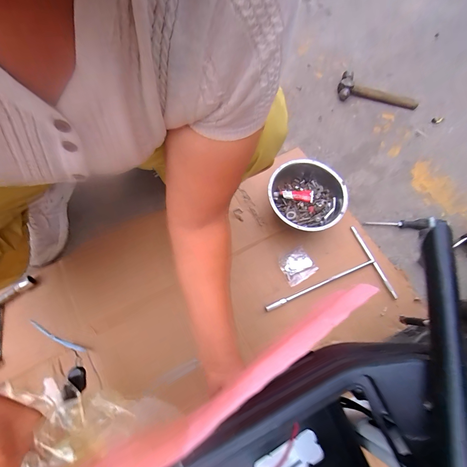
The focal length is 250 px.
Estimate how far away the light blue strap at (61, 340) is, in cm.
53.9
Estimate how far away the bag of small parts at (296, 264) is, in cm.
60.8
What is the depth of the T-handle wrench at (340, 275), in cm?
58.6
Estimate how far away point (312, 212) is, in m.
0.582
